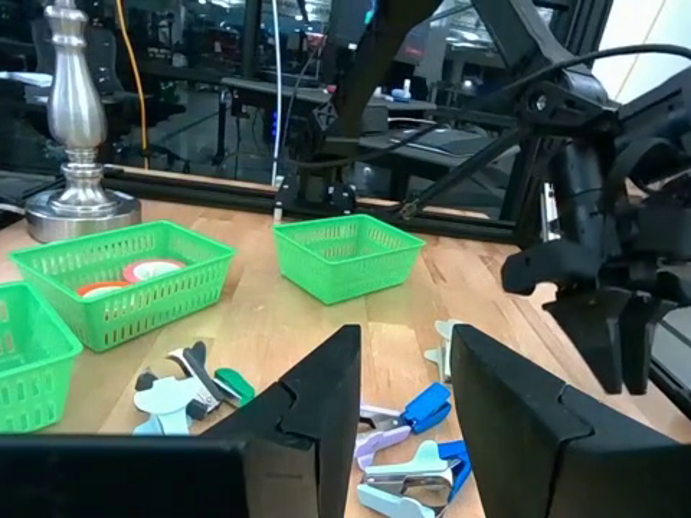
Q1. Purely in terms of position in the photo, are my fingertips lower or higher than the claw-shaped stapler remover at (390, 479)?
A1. higher

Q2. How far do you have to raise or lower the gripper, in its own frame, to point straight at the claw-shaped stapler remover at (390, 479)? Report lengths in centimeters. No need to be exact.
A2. down 17 centimeters

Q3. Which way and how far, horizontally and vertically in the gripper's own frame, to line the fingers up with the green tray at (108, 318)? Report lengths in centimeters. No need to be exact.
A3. left 21 centimeters and down 11 centimeters

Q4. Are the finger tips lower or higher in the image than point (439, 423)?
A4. higher

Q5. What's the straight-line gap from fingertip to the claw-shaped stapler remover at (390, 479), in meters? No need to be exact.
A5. 0.21 meters

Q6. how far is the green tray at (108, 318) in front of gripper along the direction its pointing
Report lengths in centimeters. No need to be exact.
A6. 23 centimeters

